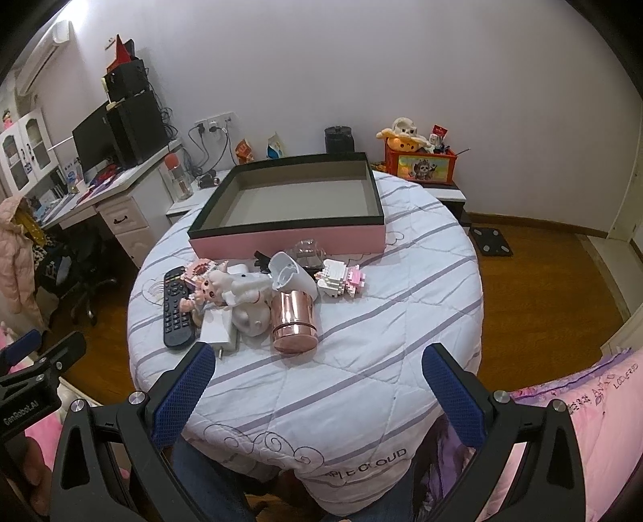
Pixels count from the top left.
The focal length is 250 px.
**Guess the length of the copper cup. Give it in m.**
Around 0.062 m.

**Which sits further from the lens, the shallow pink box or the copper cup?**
The shallow pink box.

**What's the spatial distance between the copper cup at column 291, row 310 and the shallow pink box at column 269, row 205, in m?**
Around 0.265 m.

